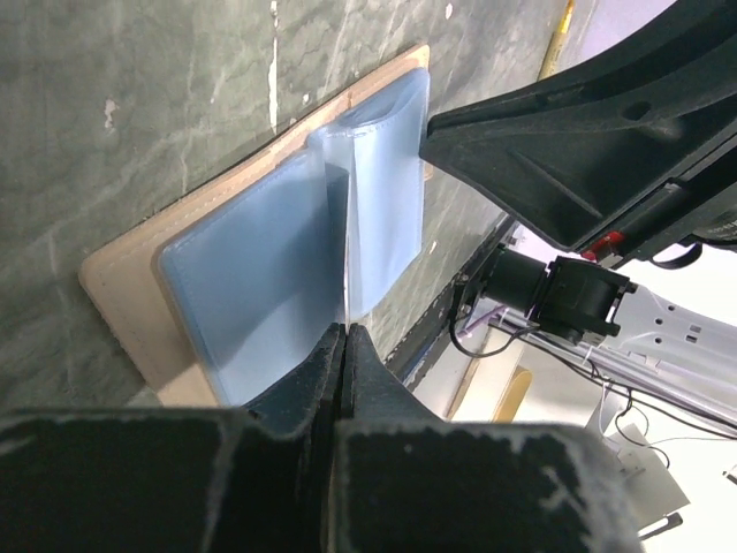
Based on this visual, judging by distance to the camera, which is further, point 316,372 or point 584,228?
point 584,228

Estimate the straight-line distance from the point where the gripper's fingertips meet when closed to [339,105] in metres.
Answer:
0.078

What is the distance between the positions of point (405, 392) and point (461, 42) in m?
0.199

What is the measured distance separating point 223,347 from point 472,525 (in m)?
0.118

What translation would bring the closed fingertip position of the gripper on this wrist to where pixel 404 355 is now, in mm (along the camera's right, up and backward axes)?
(30, -45, -229)

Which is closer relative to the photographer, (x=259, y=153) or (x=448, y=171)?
(x=259, y=153)

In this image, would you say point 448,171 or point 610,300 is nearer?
point 448,171

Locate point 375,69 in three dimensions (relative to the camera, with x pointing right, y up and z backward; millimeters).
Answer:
(3, 77, -165)

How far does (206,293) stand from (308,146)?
56mm

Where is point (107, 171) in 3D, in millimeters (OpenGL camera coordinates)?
(-53, 22, -92)

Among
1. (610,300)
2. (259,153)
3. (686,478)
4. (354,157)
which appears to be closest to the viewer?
(259,153)

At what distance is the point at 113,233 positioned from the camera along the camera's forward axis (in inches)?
3.89

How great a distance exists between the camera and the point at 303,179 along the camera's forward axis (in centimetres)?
14.2

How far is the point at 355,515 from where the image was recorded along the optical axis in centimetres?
3.0

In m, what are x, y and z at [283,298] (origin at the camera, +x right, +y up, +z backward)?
(-0.029, -0.007, -0.155)

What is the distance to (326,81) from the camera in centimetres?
14.3

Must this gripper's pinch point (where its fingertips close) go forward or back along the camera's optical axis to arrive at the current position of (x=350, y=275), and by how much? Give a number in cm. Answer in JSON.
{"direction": "forward", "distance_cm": 3.7}

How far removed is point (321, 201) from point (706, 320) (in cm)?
43.2

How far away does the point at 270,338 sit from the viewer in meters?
0.157

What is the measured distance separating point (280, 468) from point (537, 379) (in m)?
1.087

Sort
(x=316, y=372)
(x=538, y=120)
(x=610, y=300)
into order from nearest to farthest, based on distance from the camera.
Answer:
(x=316, y=372) < (x=538, y=120) < (x=610, y=300)

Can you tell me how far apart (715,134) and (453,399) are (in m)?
0.821

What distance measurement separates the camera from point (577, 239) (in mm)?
197

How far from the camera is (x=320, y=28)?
131mm

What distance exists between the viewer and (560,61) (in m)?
0.478

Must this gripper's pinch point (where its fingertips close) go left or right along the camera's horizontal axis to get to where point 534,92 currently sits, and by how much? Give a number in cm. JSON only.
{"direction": "right", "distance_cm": 6.6}

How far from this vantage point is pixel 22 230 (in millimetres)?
82
